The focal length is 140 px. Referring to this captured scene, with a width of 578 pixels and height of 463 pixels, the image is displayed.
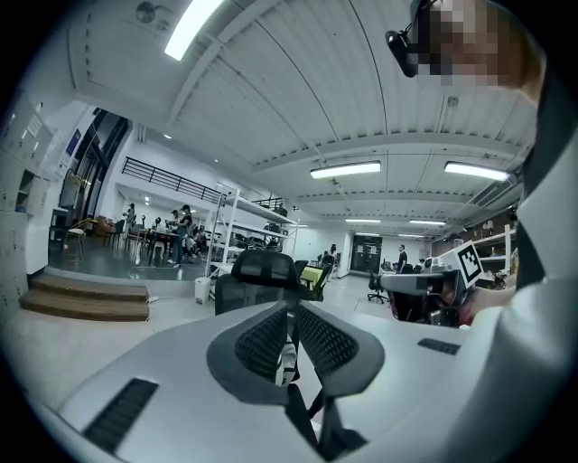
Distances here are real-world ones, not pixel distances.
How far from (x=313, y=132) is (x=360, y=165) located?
89.2cm

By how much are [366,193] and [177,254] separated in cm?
505.2

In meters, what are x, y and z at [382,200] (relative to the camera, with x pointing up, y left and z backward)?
(0.901, -2.436, -3.179)

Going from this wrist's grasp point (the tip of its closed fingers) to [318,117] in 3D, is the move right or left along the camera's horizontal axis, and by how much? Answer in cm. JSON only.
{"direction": "right", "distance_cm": 37.0}

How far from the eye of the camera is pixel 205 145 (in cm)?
205.4

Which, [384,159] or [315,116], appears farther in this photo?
[384,159]

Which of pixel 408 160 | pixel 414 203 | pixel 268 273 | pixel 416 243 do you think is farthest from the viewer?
pixel 416 243

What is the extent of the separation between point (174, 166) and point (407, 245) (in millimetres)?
11219

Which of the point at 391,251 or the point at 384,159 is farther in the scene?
the point at 391,251

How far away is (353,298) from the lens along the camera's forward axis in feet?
11.24

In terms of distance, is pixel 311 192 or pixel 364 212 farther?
pixel 364 212

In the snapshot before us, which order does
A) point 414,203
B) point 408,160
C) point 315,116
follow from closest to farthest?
point 315,116 < point 408,160 < point 414,203

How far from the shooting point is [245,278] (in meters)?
0.69

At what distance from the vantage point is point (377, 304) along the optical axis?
9.911 ft

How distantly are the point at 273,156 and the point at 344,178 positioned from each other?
168.8 centimetres

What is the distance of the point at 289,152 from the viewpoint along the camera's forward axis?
7.810 ft

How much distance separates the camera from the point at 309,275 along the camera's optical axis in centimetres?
308.8

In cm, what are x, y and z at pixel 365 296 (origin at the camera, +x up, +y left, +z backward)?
(-190.2, -229.0, -368.5)

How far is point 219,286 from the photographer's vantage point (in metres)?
0.67

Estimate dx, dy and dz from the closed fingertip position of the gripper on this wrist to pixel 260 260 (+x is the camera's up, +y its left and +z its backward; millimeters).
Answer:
(-91, 170, -611)

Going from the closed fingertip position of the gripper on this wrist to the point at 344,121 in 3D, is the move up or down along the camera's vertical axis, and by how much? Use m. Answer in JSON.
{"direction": "up", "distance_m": 1.602}

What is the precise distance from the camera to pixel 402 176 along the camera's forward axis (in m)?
2.28

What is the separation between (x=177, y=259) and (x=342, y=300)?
13.966 feet

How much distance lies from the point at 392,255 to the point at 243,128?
6.18m

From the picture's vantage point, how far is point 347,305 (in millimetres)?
2980

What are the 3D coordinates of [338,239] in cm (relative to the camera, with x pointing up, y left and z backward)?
(-18.5, -175.9, -489.1)

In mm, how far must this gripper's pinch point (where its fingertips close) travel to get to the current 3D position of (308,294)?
688
